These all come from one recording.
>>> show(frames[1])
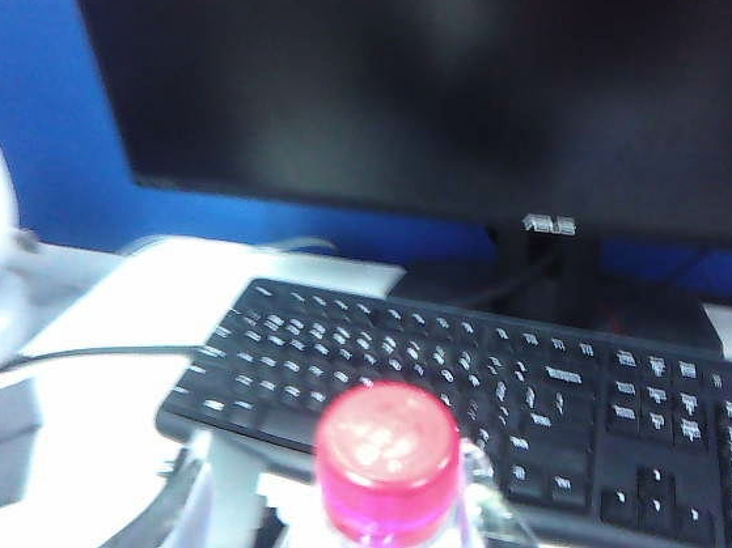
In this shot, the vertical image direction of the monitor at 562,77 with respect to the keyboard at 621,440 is up.
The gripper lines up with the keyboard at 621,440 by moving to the right.
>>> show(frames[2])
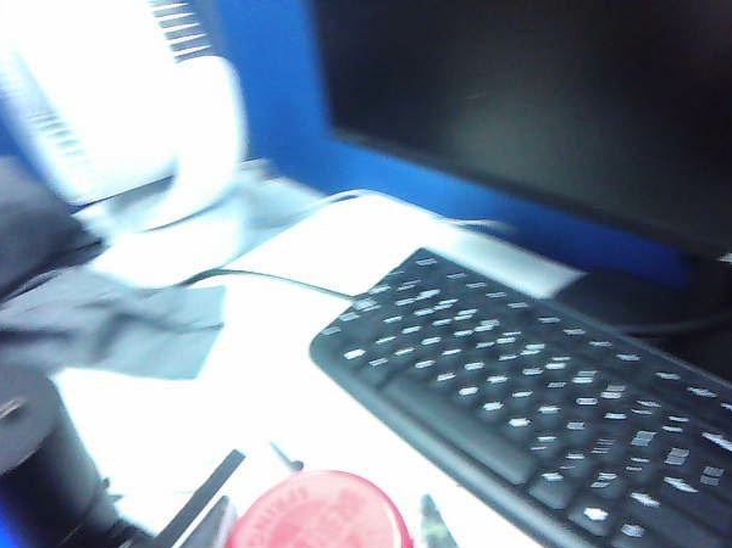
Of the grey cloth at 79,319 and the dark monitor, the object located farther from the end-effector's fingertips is the grey cloth.
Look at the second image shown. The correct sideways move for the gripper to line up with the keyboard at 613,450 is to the right.
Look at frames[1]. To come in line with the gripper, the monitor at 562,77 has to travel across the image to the left.
